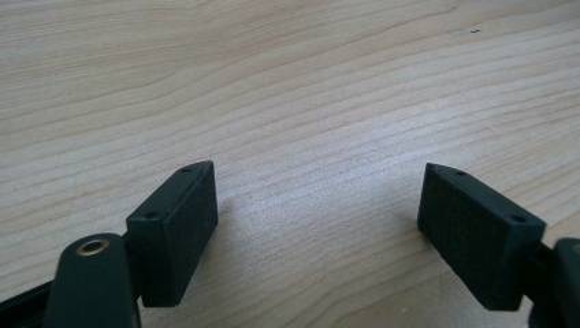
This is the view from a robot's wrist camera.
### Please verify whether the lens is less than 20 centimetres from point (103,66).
Yes

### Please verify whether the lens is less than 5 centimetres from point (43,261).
No

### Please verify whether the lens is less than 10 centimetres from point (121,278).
Yes

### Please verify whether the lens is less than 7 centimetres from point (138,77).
No

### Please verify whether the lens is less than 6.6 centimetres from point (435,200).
No

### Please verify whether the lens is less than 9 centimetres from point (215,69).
No

